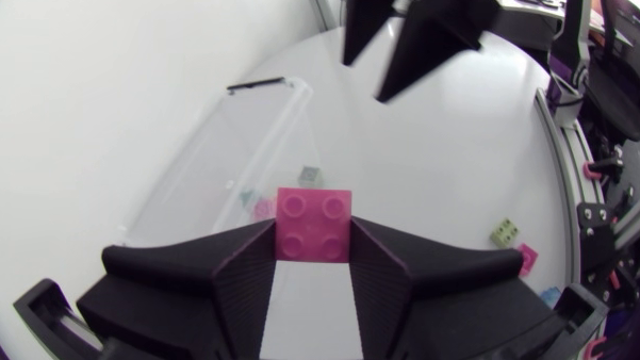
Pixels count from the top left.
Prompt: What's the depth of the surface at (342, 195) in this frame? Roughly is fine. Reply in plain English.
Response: The range from the camera to the surface at (342, 195) is 4 inches.

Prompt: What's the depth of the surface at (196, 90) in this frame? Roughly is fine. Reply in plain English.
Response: The range from the camera to the surface at (196, 90) is 25 inches.

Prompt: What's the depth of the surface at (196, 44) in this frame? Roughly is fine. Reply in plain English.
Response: The range from the camera to the surface at (196, 44) is 23 inches.

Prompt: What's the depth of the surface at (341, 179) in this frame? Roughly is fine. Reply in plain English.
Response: The range from the camera to the surface at (341, 179) is 16 inches.

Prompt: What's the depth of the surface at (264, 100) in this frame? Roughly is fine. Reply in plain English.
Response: The range from the camera to the surface at (264, 100) is 13 inches.

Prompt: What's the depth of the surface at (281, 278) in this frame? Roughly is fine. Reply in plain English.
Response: The range from the camera to the surface at (281, 278) is 13 inches.

